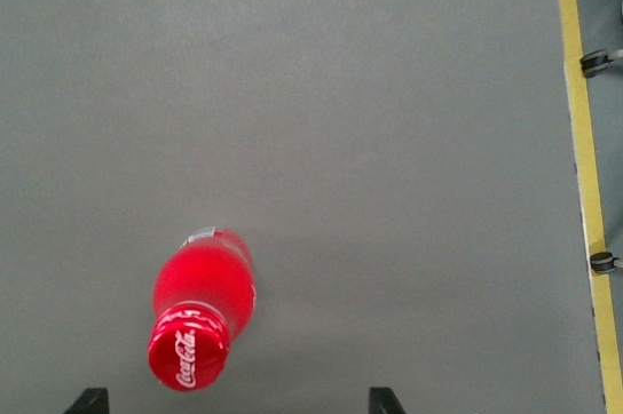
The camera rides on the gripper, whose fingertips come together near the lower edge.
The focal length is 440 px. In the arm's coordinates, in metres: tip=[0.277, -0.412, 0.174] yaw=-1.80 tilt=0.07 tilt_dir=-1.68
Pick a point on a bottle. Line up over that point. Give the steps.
Bottle: pixel (197, 313)
Where the gripper would land: (232, 286)
Error right in the image ≈ -0.012 m
Error up in the image ≈ 0.029 m, ignoring height (the point only appears below the landing spot because of the viewpoint)
Image right, in the arm's axes = (cos(yaw), sin(yaw)) = (cos(-1.80), sin(-1.80)) = (-0.227, -0.974)
Image up, in the arm's axes = (-sin(yaw), cos(yaw)) = (0.974, -0.227)
Move = error right × image right + error up × image up = -0.012 × (-0.227, -0.974) + 0.029 × (0.974, -0.227) = (0.031, 0.005) m
Target = tip + move = (0.277, -0.412) + (0.031, 0.005) = (0.308, -0.407) m
Distance to move = √(0.031² + 0.005²) = 0.031 m
Lined up before the move (within 0.02 m)? 0.031 ≥ 0.02, so no
